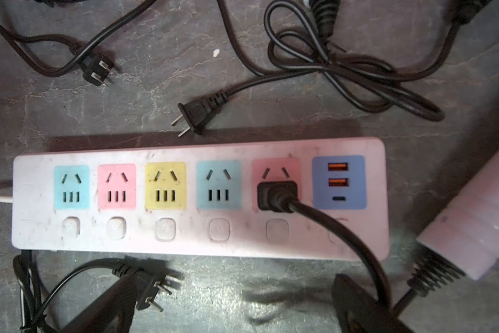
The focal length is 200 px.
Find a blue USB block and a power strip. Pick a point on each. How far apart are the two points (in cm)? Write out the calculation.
Blue USB block: pixel (339, 172), depth ~ 13.7 cm
Power strip: pixel (155, 199), depth ~ 15.6 cm
Offset in the image plane ~ 13.5 cm
Depth offset = 15.6 - 13.7 = 1.9 cm
Total distance = sqrt(offset in the image plane**2 + depth offset**2) = sqrt(13.5**2 + 1.9**2) = 13.6 cm
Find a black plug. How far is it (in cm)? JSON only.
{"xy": [198, 112], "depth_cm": 17.0}
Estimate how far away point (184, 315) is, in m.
0.180
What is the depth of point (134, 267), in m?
0.183
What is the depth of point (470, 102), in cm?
15.3
